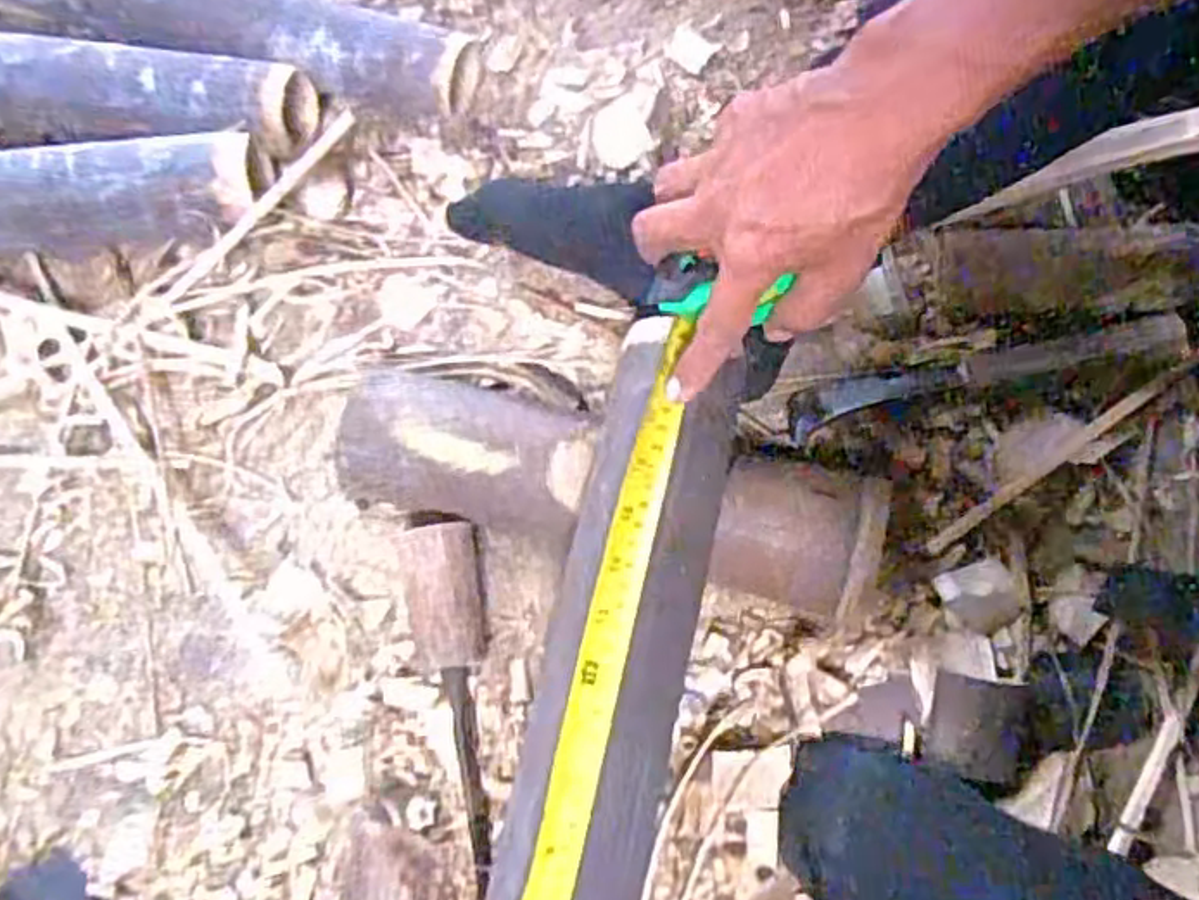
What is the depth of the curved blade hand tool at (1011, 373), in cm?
61.9
